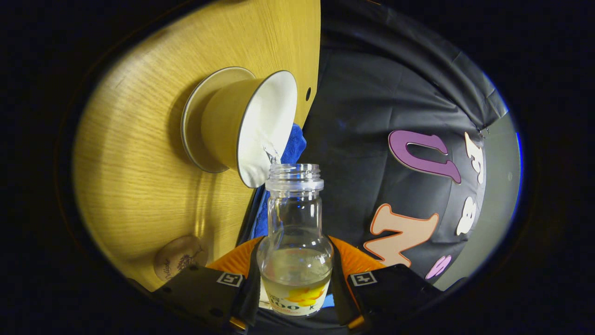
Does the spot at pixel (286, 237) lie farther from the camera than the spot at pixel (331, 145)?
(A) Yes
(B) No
B
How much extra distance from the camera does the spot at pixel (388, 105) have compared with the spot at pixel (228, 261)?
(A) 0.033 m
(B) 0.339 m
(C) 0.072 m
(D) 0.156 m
B
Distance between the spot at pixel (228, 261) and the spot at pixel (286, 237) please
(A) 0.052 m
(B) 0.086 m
A
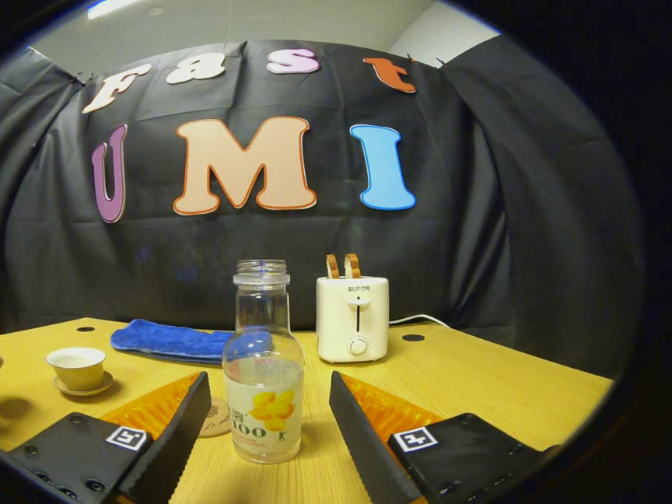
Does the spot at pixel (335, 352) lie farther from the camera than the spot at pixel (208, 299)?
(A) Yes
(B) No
B
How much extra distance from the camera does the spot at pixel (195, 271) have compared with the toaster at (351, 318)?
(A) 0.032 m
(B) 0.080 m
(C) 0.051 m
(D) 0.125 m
D
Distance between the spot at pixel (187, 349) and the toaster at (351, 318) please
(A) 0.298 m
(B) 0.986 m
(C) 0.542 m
A
